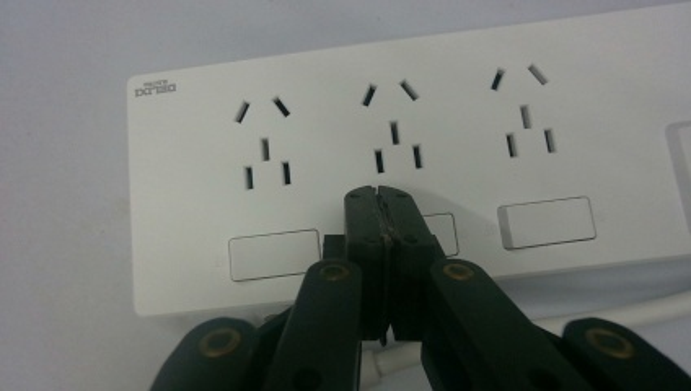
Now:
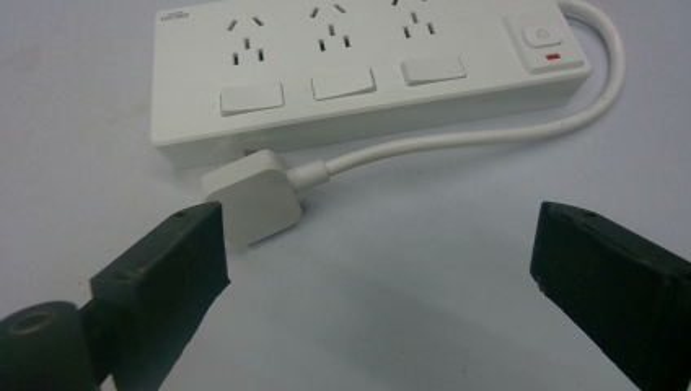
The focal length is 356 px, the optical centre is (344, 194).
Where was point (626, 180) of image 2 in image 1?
out of view
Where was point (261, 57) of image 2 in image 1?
[287, 178]
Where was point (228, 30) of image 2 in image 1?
[237, 120]
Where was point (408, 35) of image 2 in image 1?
[513, 151]
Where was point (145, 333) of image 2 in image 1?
on the gripper
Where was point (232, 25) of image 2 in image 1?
[242, 111]
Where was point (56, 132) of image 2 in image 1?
[13, 237]
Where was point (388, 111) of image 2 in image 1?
hidden
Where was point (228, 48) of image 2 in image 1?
[238, 155]
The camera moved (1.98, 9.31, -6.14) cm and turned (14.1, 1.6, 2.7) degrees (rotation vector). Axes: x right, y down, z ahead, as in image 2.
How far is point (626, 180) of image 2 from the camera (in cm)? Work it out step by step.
Match in image 1: out of view, so can't triangulate
Estimated depth ≈ 17.3 cm
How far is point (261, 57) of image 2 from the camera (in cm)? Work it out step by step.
Match in image 1: (287, 178)
Lens distortion: small
Corrected for the turn = (287, 178) rotated by (-14.1, -1.6, -2.7) degrees = (277, 270)
Parallax in y = 270 − 57 = 213 px
Pixels from centre = 270 − 194 = 76 px
Depth = (focal length × move down − pixels from centre × move ahead) / parallax = (356 × 9.31 − 76 × (-6.14)) / 213 = (3314.36 − (-466.64)) / 213 = 3781 / 213 = 17.8 cm
